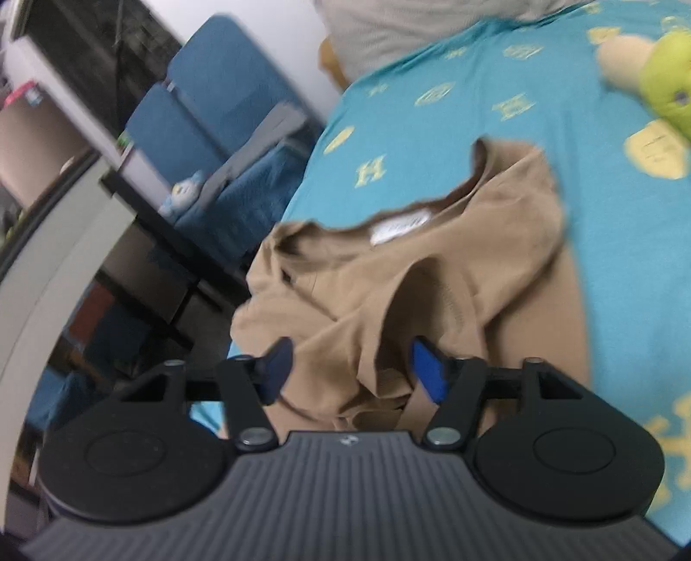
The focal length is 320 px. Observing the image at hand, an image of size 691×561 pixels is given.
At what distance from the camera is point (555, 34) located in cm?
41.9

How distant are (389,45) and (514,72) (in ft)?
1.286

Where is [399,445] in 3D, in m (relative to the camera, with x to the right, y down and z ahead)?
(0.010, 0.036, 0.058)

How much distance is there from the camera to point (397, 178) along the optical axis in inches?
15.69

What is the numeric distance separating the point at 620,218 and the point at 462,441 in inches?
8.64

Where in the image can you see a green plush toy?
(665, 90)

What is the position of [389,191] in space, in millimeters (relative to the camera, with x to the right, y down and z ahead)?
(47, -96, 389)

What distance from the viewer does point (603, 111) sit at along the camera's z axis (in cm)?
23.6

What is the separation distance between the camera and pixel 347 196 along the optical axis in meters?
0.448

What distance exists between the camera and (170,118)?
1157 millimetres

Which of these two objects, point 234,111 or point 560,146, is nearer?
point 560,146

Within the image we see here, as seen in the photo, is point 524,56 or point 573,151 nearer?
point 573,151

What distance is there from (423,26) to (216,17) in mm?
786

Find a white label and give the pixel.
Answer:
(399,226)

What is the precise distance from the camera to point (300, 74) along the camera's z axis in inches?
39.68

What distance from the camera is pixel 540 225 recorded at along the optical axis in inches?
6.24

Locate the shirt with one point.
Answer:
(410, 276)

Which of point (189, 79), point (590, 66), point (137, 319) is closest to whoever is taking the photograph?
point (590, 66)

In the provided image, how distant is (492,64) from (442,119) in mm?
197

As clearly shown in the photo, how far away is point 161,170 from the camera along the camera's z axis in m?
1.363
